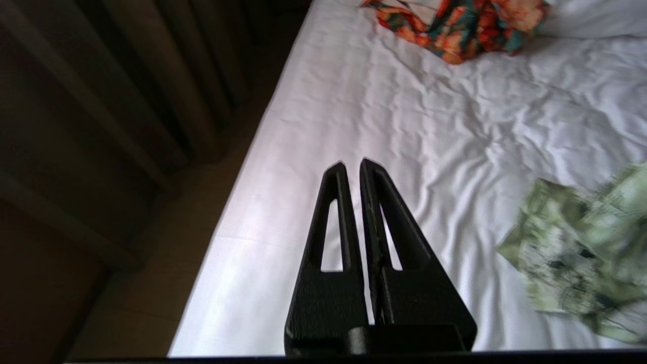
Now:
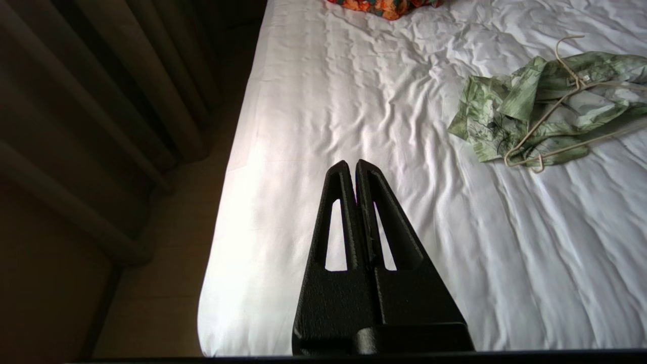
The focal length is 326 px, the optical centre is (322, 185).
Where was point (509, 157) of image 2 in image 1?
[577, 315]
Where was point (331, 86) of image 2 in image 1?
[360, 146]
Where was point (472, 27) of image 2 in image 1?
[555, 95]
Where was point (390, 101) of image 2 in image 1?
[429, 185]
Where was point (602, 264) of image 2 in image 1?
out of view
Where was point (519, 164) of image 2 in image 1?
[588, 327]
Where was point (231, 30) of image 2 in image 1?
[273, 19]
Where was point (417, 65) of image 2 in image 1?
[473, 140]
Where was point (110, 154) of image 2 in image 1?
[114, 153]
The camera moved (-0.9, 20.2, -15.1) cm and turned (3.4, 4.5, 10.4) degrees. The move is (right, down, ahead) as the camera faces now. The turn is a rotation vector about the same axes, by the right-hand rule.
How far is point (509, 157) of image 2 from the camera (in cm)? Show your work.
Same point in image 1: (577, 315)
Lens distortion: small
Without the rotation = (577, 315) rotated by (-3.4, -4.5, -10.4) degrees = (563, 285)
Shift in y = 285 - 157 = 128 px
Pixels from centre = 285 - 185 = 100 px
Depth = (focal length * move down - pixels from centre * move ahead) / shift = (326 * 20.2 - 100 * (-15.1)) / 128 = (6585.2 - (-1510)) / 128 = 8095.2 / 128 = 63.2 cm
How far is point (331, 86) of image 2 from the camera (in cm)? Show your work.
Same point in image 1: (360, 146)
Lens distortion: small
Without the rotation = (360, 146) rotated by (-3.4, -4.5, -10.4) degrees = (328, 162)
Shift in y = 162 - 86 = 76 px
Pixels from centre = 162 - 185 = -23 px
Depth = (focal length * move down - pixels from centre * move ahead) / shift = (326 * 20.2 - (-23) * (-15.1)) / 76 = (6585.2 - 347.3) / 76 = 6237.9 / 76 = 82.1 cm
